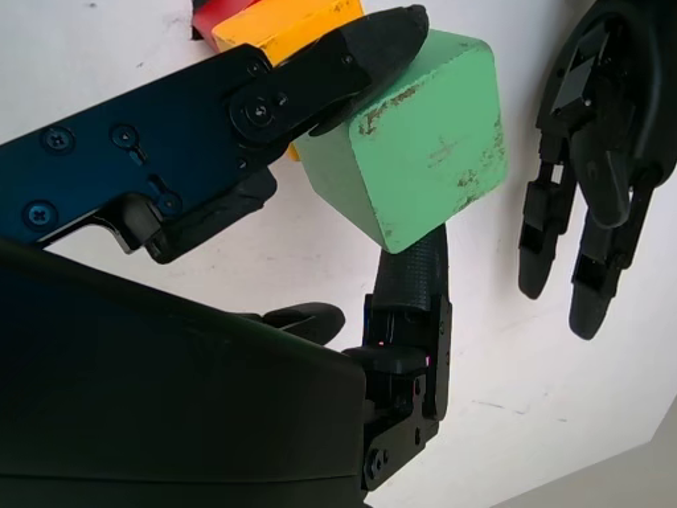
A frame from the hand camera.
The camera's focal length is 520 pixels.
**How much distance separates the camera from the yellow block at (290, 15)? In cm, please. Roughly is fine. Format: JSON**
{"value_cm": 18}

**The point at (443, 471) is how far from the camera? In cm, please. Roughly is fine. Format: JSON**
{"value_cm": 62}

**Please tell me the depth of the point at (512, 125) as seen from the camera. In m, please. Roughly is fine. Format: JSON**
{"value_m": 0.38}

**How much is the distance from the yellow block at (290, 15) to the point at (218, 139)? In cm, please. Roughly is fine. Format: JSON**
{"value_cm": 12}

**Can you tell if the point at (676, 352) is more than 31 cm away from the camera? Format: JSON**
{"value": true}

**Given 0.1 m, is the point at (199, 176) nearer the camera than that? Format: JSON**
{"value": true}

